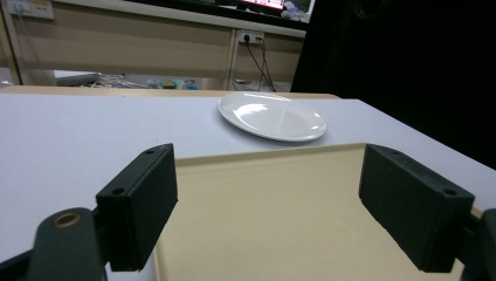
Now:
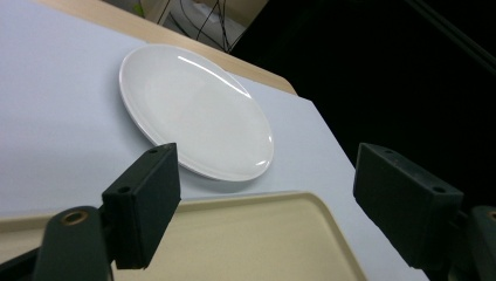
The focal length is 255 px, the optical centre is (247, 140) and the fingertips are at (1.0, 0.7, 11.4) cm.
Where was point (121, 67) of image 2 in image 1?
[218, 104]
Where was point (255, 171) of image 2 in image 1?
[314, 133]
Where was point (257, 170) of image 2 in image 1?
[316, 132]
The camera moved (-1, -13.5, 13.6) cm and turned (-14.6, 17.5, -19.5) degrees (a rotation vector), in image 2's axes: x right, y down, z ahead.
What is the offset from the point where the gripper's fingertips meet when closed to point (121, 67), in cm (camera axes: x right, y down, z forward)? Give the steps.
In image 1: (218, 104)
Lens distortion: small
With the camera's turn undone = (218, 104) rotated by (14.6, -17.5, 19.5) degrees = (158, 5)
Parallax in y = 5 - 67 = -62 px
Pixels from centre = 5 - 140 = -135 px
Depth = (focal length * move down - pixels from centre * move ahead) / parallax = (255 * (-13.5) - (-135) * 13.6) / (-62) = (-3442.5 - (-1836)) / (-62) = -1606.5 / (-62) = 25.9 cm
Right of the camera ~ -12.9 cm
Down from the camera ~ -7.5 cm
Offset = (right, down, depth) - fingertips = (-12.9, -7.5, 25.9) - (1.0, 0.7, 11.4) = (-13.9, -8.2, 14.5) cm
Between the fingers? no
